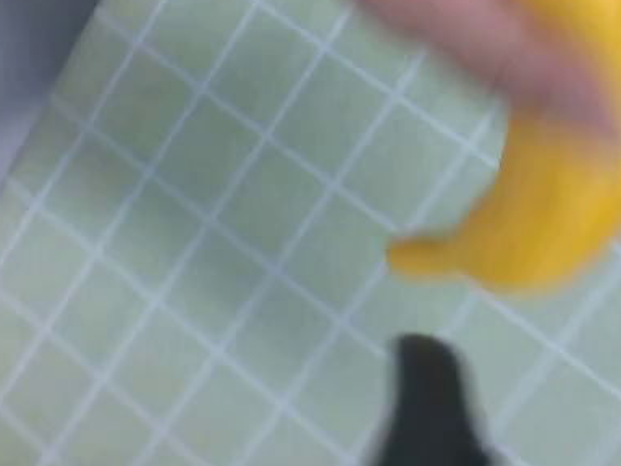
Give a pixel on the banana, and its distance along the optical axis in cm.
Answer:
(570, 138), 21.2 cm

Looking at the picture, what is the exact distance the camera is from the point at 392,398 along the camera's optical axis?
0.429 meters

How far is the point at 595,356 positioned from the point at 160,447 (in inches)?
8.18

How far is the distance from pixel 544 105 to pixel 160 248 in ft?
0.974

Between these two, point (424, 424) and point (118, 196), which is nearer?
point (424, 424)

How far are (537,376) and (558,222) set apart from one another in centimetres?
20.1

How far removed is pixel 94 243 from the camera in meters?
0.487

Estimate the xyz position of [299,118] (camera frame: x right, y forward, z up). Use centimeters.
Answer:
(-0.5, 44.8, 5.2)

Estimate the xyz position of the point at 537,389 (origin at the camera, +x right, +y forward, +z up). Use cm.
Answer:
(9.4, 41.1, -6.5)

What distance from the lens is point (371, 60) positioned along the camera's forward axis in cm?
43.6

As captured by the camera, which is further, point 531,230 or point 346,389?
point 346,389

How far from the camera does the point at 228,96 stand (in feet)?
1.512

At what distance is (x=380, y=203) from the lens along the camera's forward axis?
435 millimetres

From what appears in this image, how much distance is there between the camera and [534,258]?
0.754 feet

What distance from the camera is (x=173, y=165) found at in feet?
1.546

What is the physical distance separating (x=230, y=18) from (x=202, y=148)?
0.204 feet

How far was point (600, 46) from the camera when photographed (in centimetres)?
19.8

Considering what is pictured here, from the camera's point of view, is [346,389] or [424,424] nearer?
[424,424]
